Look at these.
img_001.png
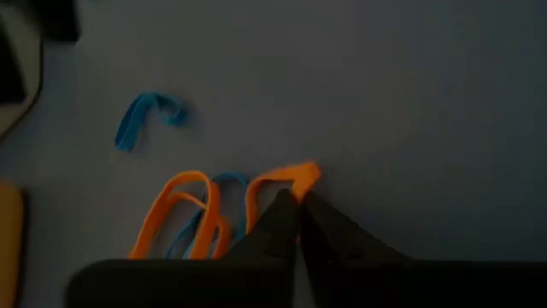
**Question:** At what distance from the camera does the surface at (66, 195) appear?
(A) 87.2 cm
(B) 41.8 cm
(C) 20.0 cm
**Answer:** C

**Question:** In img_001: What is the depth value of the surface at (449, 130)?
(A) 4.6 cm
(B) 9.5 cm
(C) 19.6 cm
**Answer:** B

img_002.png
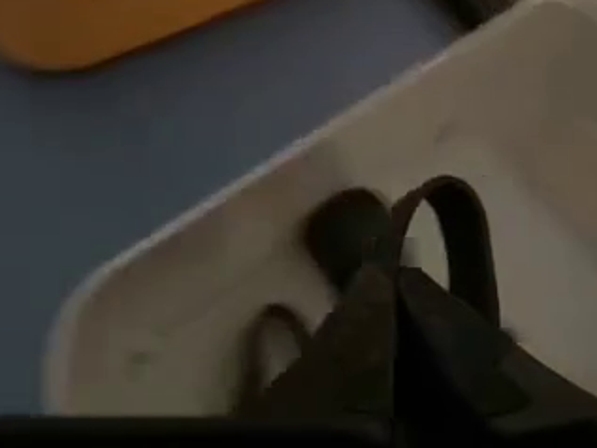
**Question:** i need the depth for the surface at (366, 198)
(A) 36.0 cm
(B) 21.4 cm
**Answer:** B

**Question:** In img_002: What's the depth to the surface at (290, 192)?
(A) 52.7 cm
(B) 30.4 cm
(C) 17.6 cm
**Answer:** C

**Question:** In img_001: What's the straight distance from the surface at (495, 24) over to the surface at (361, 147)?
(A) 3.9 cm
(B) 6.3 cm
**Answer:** B

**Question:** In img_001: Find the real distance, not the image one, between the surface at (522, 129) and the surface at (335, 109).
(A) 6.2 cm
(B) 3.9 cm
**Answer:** A

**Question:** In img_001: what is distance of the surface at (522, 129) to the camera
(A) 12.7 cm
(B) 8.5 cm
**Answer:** B

